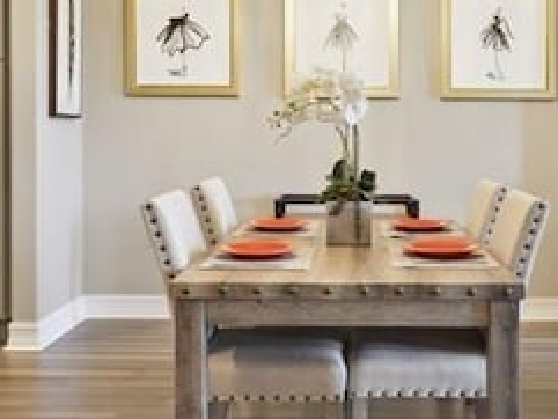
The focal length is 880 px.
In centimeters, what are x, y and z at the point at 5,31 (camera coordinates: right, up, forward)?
(-138, 91, 449)

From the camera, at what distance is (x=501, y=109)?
16.1 feet

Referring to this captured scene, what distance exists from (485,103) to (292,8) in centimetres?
121

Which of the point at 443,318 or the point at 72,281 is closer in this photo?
the point at 443,318

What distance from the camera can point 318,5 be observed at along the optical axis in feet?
16.1

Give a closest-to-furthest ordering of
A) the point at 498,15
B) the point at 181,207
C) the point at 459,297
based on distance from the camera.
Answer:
the point at 459,297 < the point at 181,207 < the point at 498,15

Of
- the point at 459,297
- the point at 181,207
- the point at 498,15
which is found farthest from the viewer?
the point at 498,15

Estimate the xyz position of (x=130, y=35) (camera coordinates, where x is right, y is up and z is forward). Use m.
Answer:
(-0.84, 0.99, 5.01)

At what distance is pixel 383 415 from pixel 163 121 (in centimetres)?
234

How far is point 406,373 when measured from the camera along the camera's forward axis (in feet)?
8.04

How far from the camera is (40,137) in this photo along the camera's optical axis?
4455 millimetres

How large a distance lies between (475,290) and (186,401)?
2.57 feet

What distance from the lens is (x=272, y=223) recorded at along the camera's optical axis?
135 inches

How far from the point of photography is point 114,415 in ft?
11.6

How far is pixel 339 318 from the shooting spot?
2.28 m

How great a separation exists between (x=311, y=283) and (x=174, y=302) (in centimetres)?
35

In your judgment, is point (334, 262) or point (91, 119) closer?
point (334, 262)

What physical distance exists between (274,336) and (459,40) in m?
2.74

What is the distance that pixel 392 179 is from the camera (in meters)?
4.99

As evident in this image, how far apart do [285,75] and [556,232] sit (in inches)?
69.4

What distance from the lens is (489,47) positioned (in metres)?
4.85

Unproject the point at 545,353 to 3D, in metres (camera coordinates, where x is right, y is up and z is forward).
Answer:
(1.29, -0.69, 4.29)

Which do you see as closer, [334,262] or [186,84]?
[334,262]
